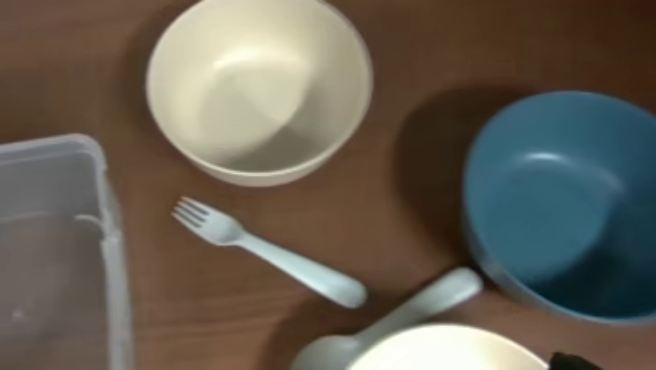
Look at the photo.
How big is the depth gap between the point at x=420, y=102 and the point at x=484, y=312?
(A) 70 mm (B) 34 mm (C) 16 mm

(A)

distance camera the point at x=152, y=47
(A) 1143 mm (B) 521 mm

(B)

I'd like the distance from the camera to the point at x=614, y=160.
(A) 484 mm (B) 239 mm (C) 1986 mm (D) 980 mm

(A)

